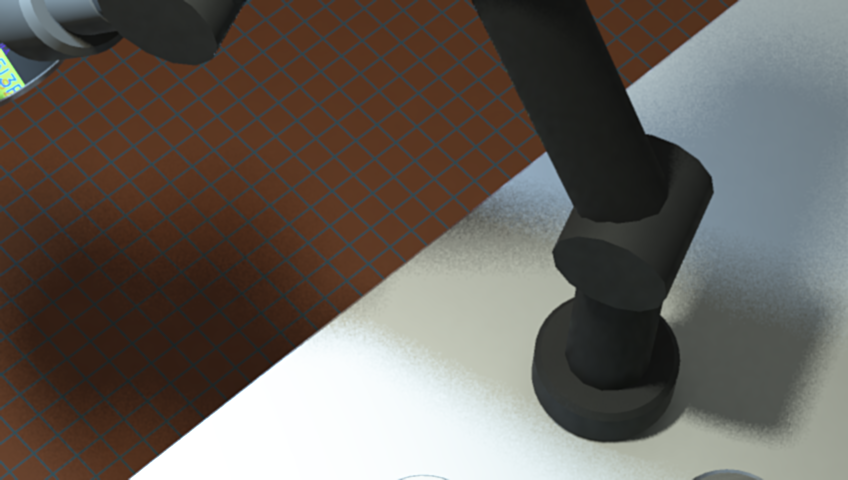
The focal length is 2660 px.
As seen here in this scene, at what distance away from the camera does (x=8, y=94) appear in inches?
63.95

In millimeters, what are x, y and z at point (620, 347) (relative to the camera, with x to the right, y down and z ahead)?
(118, 65, 1598)

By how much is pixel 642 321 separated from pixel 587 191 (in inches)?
5.59

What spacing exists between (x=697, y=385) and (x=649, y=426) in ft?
0.151

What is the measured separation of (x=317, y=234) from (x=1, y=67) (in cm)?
97.6

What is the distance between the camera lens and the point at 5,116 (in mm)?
2633

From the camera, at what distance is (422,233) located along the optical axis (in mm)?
2581

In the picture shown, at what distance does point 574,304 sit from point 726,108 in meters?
0.261

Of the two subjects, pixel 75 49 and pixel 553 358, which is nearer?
pixel 75 49

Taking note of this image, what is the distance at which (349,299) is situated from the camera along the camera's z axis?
8.341 feet

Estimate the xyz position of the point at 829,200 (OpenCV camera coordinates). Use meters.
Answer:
(0.269, -0.026, 1.762)

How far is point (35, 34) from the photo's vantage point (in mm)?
1497

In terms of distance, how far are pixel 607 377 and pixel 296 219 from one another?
0.987 meters

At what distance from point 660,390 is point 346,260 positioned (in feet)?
3.097

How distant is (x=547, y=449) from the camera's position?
1.665 meters

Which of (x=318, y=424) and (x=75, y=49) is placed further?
(x=318, y=424)

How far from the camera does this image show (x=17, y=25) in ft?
4.943

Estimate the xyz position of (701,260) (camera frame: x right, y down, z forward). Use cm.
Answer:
(18.1, 1.3, 173.6)

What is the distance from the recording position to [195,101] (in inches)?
104.27

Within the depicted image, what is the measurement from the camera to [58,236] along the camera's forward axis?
2.567 m
